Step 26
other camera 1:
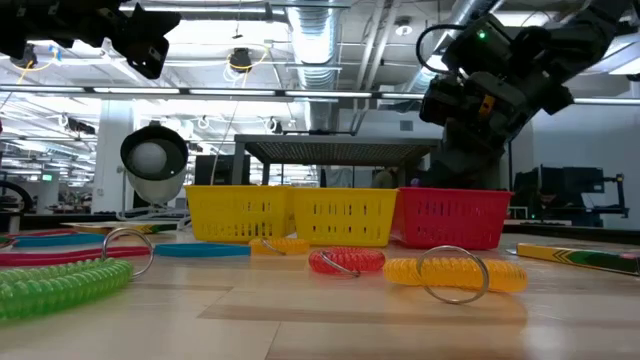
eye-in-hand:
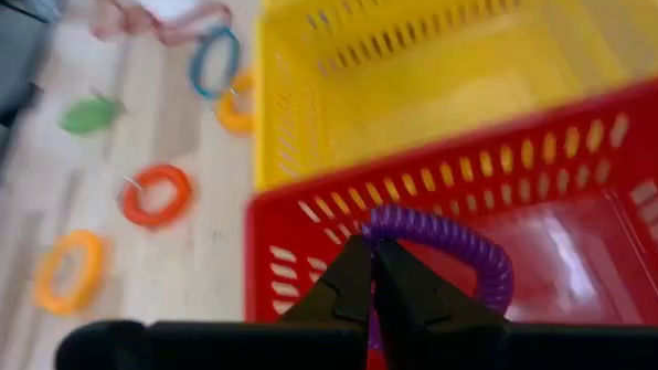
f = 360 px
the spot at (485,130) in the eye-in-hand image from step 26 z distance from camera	11.6 centimetres.
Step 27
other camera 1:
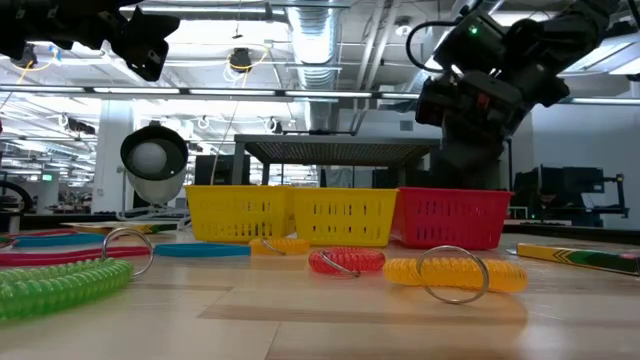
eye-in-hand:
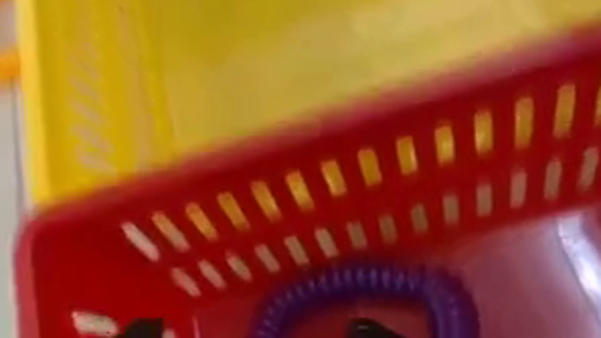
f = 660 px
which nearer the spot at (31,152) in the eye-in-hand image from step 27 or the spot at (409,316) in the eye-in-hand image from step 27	The spot at (31,152) in the eye-in-hand image from step 27.
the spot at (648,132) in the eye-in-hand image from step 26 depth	11.1 centimetres.
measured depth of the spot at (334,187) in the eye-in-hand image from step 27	13.3 centimetres.
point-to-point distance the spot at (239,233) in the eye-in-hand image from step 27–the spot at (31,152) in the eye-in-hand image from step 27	4.7 centimetres.
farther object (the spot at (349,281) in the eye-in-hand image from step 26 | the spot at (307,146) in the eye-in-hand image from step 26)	The spot at (307,146) in the eye-in-hand image from step 26.
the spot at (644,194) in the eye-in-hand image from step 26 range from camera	12.8 centimetres.
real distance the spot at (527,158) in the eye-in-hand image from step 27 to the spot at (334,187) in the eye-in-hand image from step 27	3.8 centimetres.
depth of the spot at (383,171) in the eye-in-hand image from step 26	12.8 centimetres.
